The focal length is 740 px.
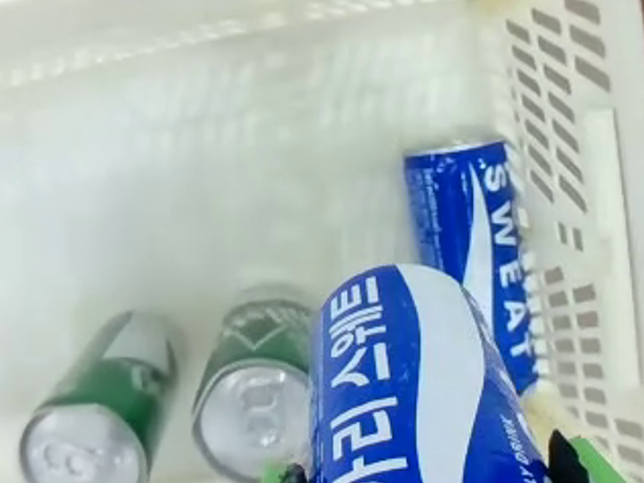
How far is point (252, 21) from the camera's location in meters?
0.330

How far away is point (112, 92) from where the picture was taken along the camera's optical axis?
370 millimetres

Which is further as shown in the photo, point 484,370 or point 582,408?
point 582,408

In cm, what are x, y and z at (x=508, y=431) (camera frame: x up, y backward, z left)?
(-3.5, -12.9, -3.4)

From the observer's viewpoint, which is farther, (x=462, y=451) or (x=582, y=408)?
(x=582, y=408)

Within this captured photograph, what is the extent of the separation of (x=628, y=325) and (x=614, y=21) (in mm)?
109

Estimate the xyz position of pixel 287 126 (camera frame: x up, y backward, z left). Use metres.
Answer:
(0.059, -0.376, 0.018)

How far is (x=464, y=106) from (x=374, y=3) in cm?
7.3

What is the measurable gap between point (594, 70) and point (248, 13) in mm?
146

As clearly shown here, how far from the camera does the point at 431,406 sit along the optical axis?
13.5 cm

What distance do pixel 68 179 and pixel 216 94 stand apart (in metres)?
0.091

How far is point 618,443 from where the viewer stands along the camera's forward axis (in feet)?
0.891

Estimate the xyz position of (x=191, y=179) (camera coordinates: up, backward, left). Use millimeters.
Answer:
(32, -379, 68)

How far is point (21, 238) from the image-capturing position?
380 millimetres

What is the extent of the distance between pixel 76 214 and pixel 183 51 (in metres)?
0.102

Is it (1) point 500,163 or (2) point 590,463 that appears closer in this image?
(2) point 590,463

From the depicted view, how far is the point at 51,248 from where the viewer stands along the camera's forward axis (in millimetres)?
382

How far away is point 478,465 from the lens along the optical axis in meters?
0.118

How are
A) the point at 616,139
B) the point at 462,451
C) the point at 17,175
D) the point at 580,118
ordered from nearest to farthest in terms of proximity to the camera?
the point at 462,451 < the point at 616,139 < the point at 580,118 < the point at 17,175

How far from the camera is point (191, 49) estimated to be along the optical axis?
1.208ft

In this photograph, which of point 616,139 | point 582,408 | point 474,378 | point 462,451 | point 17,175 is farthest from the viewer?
point 17,175

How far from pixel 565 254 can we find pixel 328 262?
131mm

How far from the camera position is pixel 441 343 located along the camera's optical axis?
0.154 m
